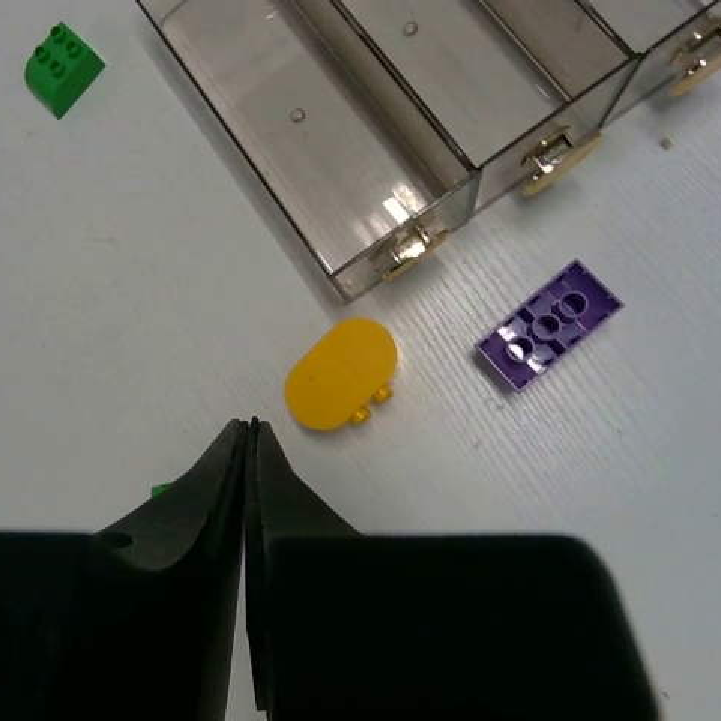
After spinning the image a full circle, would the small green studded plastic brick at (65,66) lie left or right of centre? left
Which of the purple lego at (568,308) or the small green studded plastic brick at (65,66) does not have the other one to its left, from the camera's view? the small green studded plastic brick
